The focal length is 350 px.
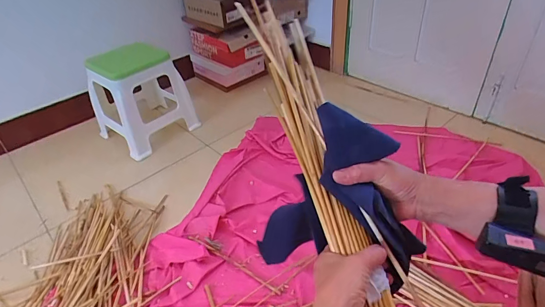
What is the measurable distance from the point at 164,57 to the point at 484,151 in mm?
1145

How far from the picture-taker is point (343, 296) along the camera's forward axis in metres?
0.335

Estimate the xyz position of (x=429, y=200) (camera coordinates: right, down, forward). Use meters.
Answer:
(0.181, 0.054, 0.401)

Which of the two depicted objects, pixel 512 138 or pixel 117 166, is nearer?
pixel 512 138

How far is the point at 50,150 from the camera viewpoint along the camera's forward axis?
137.3cm

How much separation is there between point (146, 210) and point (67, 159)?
53.2cm

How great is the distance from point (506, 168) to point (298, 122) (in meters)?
0.971

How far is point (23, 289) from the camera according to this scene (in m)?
0.896

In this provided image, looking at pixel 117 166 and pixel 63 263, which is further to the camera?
pixel 117 166

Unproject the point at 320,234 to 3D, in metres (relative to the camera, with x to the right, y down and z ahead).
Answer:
(0.058, 0.097, 0.419)

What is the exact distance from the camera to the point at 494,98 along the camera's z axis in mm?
1273

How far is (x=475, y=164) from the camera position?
110.7 centimetres

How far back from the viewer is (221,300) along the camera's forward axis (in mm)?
836

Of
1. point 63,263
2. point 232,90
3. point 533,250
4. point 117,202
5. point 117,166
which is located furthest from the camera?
point 232,90

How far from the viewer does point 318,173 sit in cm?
41.8

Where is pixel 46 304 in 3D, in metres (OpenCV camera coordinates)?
(-0.534, 0.357, 0.821)

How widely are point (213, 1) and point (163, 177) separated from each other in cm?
72.1

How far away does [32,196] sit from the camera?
1.217m

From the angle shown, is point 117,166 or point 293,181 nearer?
point 293,181

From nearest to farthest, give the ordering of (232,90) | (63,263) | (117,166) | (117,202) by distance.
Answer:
(63,263) → (117,202) → (117,166) → (232,90)

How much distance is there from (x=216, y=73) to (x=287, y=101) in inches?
44.58

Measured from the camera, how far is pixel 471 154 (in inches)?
44.96

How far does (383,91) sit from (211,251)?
0.871m
